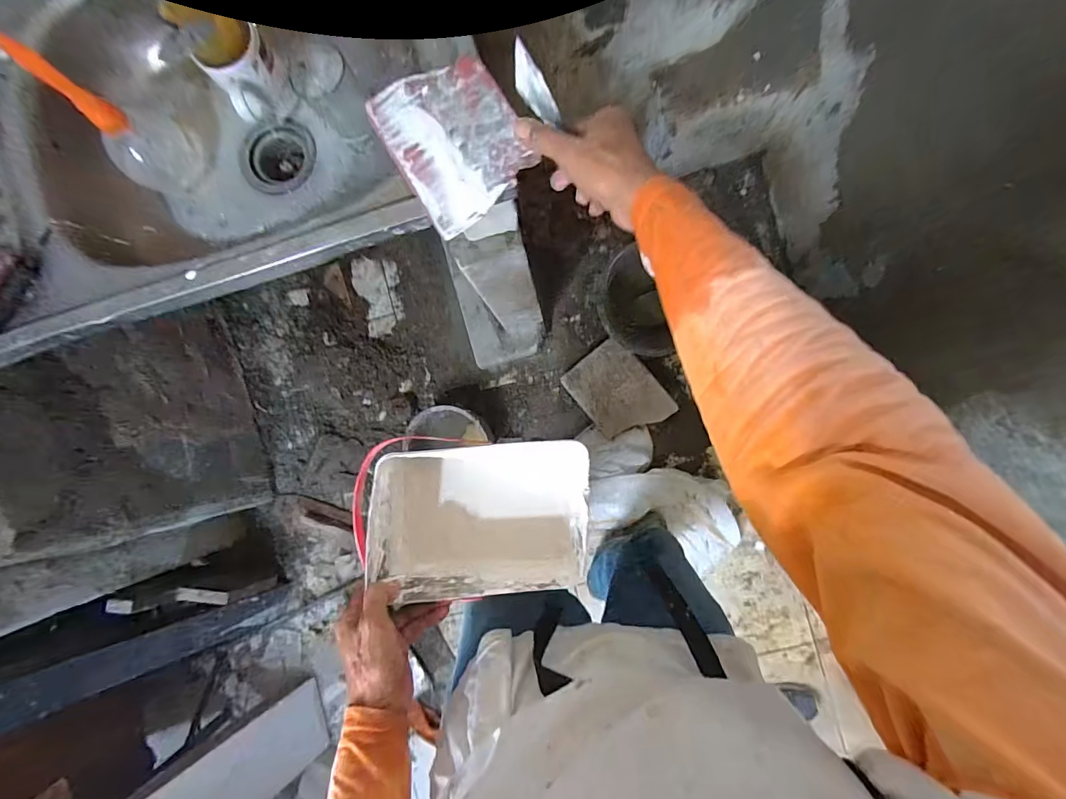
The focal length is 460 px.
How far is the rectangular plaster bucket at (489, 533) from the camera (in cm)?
56.6
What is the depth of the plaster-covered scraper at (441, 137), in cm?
47.7
